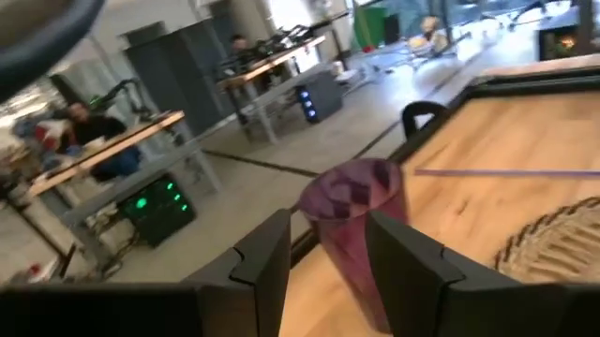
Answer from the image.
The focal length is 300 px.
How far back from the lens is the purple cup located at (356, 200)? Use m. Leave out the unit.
0.30
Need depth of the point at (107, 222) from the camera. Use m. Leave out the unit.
2.78
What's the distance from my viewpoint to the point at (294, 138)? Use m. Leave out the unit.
3.76
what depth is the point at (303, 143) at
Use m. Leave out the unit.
3.48
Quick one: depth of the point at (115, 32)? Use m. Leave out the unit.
3.77
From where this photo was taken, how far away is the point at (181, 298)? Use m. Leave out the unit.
0.04
